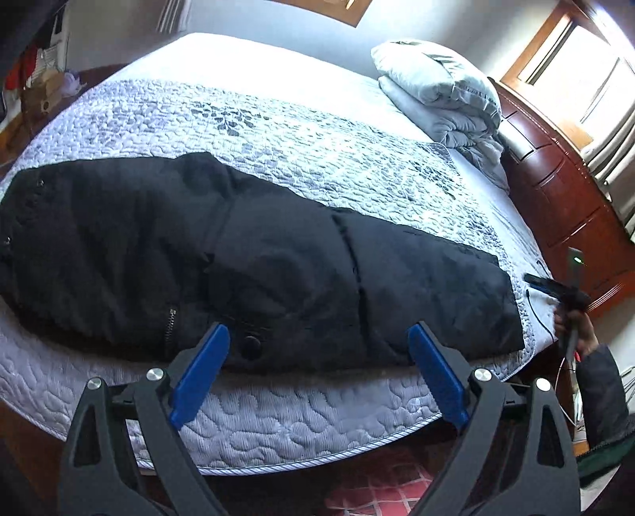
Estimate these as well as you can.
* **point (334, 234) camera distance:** 254 mm
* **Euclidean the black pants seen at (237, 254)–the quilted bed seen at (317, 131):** 455 mm
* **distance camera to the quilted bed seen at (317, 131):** 536 mm
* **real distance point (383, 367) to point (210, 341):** 218 mm
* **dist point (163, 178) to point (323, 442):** 317 mm
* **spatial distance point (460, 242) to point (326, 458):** 496 mm
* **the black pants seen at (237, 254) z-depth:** 210 mm
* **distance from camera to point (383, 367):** 256 mm
